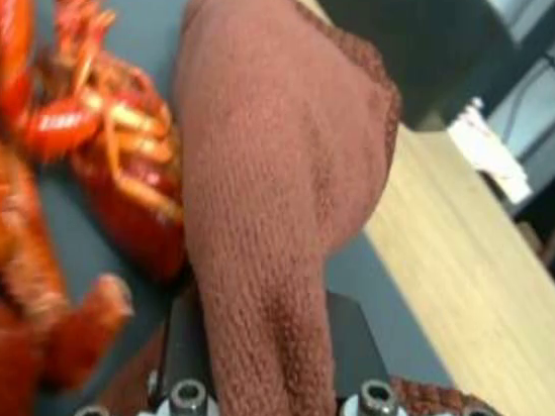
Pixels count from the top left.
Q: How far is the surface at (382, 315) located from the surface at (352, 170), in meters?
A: Estimated: 0.087 meters.
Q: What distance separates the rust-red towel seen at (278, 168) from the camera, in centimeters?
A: Estimated at 11.0 centimeters.
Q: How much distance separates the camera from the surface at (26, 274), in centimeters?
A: Estimated at 10.8 centimeters.
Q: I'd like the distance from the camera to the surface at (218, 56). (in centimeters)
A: The camera is 13.0 centimeters from the surface at (218, 56).
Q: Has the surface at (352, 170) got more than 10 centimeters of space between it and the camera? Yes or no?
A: Yes
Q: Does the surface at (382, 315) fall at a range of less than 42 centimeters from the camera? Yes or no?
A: Yes
